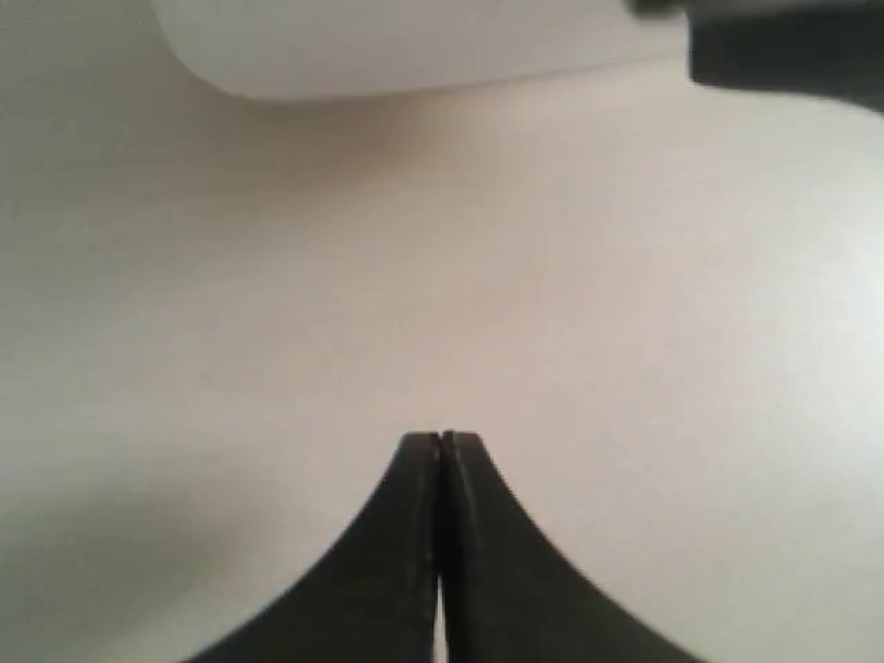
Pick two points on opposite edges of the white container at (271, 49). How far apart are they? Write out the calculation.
Physical size ≈ 12.9 cm
Opposite edges: (174, 49), (678, 49)
Size in the image = 678 − 174 = 504 px
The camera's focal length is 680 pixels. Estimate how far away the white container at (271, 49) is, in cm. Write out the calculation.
Distance = focal length × physical size / size in the image = 680 × 12.9 / 504 = 17.4 cm
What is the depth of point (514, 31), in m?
0.177
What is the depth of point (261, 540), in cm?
14.2
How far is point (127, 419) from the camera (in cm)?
14.0
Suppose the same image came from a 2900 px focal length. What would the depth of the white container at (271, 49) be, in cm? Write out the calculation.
Distance = focal length × physical size / size in the image = 2900 × 12.9 / 504 = 74.2 cm
